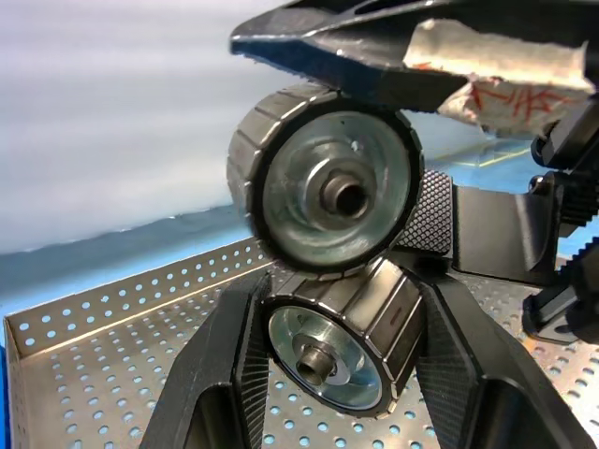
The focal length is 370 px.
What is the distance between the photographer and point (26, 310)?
1.048 ft

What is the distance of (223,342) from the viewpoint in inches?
2.71

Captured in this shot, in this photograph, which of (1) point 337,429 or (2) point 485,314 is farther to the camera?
(1) point 337,429

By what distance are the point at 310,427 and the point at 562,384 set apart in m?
0.191

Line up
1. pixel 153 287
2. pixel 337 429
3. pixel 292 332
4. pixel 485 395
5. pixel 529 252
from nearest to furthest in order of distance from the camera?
pixel 485 395, pixel 292 332, pixel 529 252, pixel 337 429, pixel 153 287

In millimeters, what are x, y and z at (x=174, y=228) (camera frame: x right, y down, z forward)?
(-193, -1, 572)

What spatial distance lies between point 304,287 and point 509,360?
40 millimetres

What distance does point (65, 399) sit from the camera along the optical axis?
0.855 feet

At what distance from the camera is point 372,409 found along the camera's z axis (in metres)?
0.082

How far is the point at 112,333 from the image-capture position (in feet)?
1.058

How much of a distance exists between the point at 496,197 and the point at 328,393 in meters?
0.081

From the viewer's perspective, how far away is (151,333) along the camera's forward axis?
32.5 cm

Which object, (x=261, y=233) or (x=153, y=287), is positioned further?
(x=153, y=287)

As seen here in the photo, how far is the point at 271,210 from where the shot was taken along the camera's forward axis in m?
0.075

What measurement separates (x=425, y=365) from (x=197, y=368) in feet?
0.162

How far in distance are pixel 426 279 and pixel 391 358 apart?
0.065ft

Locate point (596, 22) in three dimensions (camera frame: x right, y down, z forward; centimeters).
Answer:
(4.7, -3.3, 5.7)

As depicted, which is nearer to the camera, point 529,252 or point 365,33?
point 365,33

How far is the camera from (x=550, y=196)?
0.378ft

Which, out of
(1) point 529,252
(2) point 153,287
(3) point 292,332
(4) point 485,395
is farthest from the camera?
(2) point 153,287

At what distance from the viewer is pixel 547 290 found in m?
0.120

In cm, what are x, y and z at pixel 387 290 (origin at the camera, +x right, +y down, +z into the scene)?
(1.9, 1.3, 7.9)
